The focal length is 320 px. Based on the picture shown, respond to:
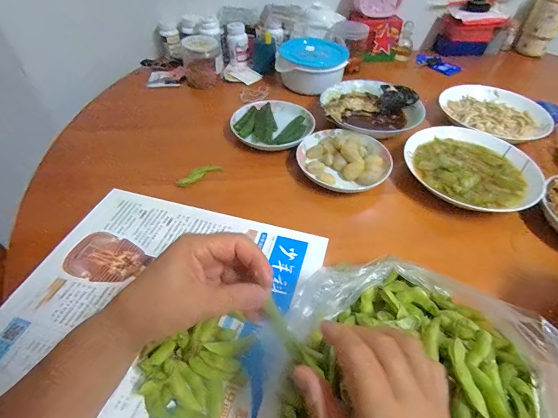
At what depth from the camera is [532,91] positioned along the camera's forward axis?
0.986 m

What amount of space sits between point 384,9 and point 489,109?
38.9 cm

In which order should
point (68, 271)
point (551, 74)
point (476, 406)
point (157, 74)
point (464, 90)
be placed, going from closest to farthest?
point (476, 406) < point (68, 271) < point (464, 90) < point (157, 74) < point (551, 74)

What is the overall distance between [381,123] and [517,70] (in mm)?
714

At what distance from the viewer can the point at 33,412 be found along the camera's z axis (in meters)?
0.242

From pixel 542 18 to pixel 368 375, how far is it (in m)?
1.160

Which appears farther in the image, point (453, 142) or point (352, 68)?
point (352, 68)

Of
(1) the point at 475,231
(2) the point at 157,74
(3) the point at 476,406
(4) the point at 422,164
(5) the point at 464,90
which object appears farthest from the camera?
(2) the point at 157,74

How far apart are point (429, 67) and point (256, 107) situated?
0.567 meters

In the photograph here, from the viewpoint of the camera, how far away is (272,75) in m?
0.775

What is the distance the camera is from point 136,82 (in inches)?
29.60

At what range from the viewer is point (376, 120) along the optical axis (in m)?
0.640

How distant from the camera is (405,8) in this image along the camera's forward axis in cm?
98.1

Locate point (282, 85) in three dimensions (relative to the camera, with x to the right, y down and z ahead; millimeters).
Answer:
(8, -300, 767)

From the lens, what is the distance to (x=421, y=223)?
492mm

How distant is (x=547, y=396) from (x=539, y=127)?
55.0cm

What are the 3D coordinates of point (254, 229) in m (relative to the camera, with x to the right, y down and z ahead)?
(-0.033, 0.027, 0.443)

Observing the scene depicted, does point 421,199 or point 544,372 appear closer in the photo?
point 544,372

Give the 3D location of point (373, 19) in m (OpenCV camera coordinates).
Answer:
(0.249, -0.497, 0.821)

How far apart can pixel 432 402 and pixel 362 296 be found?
144 millimetres

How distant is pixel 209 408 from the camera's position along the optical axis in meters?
0.299

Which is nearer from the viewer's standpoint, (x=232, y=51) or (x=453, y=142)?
(x=453, y=142)

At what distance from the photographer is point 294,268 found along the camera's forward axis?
403 millimetres
